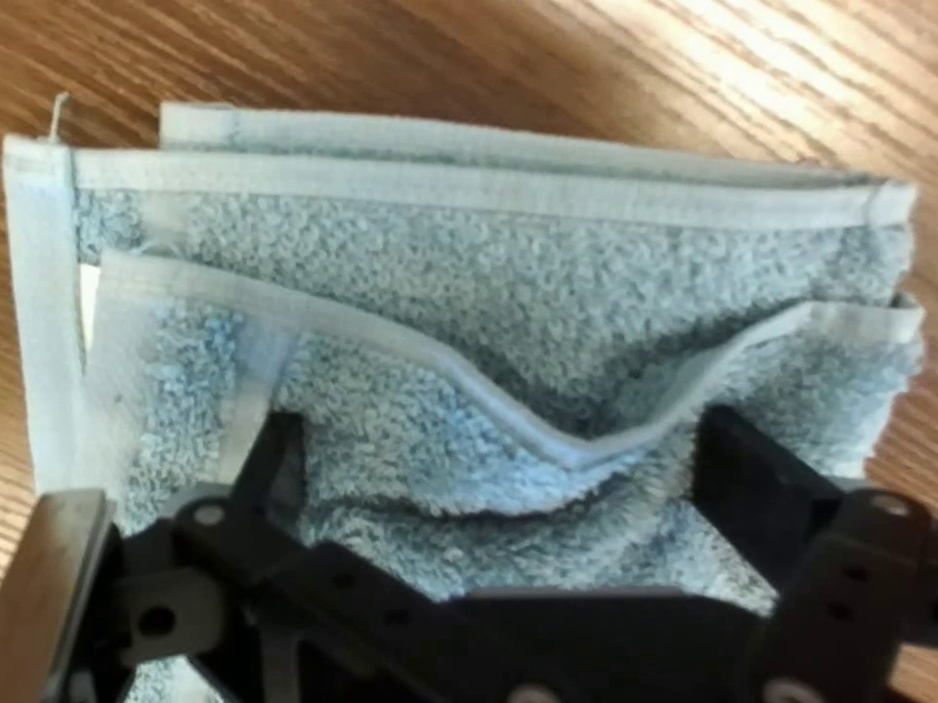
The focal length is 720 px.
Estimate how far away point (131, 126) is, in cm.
13.9
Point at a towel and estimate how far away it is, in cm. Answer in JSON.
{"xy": [493, 294], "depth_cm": 14.2}
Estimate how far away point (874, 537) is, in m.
0.101
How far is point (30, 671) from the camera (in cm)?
7.9
